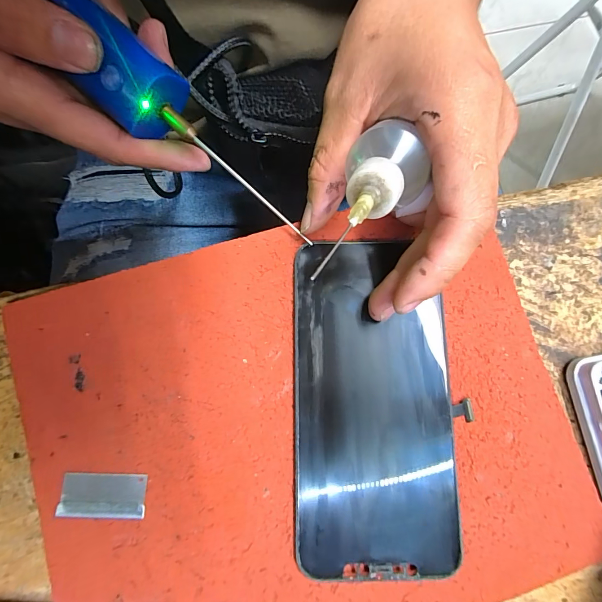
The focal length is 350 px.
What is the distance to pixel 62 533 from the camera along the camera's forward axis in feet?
0.52

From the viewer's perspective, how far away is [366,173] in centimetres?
12.0

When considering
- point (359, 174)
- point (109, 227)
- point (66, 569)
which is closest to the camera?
point (359, 174)

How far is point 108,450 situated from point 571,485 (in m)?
0.22

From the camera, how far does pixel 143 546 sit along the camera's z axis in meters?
0.16

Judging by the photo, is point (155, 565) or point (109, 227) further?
point (109, 227)

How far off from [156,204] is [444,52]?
0.880 ft

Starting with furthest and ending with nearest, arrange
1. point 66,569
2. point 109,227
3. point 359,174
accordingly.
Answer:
point 109,227
point 66,569
point 359,174

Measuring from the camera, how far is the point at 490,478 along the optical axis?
16.7 centimetres

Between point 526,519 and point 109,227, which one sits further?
point 109,227

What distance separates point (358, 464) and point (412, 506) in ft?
0.10

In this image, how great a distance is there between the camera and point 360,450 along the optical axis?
16.5 centimetres

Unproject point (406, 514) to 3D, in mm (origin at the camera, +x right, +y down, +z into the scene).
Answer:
(48, 98, 159)

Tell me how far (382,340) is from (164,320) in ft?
0.36

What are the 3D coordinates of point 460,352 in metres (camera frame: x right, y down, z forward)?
(0.083, 0.027, 0.178)

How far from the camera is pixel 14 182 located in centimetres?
64.0

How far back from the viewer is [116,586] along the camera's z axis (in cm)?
15.6

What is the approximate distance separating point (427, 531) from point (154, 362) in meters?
0.15

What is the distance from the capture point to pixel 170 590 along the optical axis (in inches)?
6.18

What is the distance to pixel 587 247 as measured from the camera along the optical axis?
193mm

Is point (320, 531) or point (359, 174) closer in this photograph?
point (359, 174)

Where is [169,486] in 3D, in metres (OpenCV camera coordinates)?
(-0.062, 0.087, 0.165)

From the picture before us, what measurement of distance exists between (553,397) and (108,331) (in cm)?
22.8
